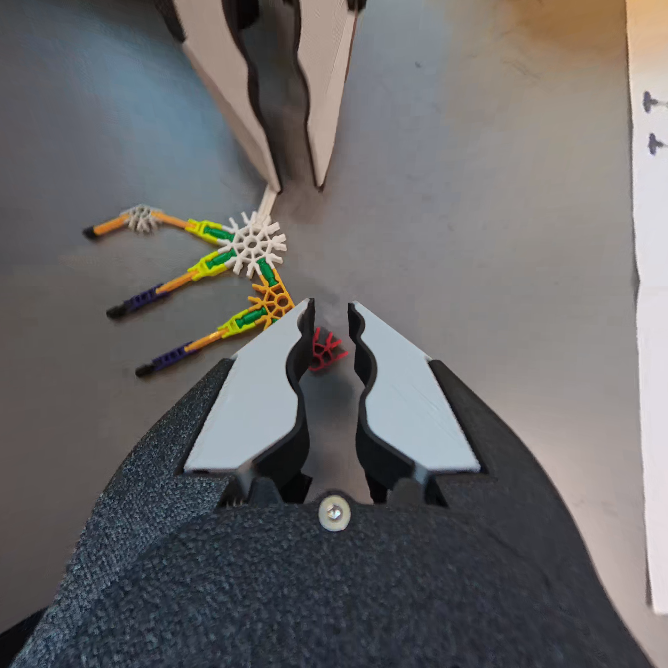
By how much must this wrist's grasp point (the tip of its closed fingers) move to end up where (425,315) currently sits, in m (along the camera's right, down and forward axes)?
(0.054, 0.003, 0.013)

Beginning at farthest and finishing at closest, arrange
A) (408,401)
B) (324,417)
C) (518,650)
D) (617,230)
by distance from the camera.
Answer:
(617,230) → (324,417) → (408,401) → (518,650)

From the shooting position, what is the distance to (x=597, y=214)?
0.179 metres

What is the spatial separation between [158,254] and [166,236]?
1.2cm

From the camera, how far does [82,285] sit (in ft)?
0.508

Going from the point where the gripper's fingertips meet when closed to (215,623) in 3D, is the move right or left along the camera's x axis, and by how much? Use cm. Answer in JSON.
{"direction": "left", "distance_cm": 1.7}

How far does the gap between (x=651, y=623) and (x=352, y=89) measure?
0.354 metres

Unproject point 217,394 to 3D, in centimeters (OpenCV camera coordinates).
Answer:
(-3.4, 1.8, 8.2)

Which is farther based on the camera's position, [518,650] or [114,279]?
[114,279]

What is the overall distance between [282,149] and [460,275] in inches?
5.21

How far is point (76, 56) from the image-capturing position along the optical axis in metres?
0.169

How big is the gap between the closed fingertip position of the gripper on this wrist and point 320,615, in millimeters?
125

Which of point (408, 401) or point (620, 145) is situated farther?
point (620, 145)

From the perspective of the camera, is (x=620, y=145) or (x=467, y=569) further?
(x=620, y=145)

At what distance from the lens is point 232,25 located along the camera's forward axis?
0.112m

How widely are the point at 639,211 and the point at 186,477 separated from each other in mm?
281

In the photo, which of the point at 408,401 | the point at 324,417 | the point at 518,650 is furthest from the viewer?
the point at 324,417

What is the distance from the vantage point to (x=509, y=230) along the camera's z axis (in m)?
0.174

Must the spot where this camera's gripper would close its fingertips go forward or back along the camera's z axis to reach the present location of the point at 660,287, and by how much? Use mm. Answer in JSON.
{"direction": "forward", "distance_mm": 23}

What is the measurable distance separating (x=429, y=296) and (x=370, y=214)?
6.2 cm

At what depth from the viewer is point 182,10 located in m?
0.106

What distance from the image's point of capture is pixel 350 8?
0.358ft

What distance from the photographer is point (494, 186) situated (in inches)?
6.96

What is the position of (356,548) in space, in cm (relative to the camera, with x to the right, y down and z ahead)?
(0.4, 3.6, 4.7)

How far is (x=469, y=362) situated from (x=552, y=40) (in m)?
0.230

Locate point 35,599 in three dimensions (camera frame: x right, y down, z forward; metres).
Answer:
(-0.146, 0.130, 0.137)

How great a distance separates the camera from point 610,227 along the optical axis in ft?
0.586
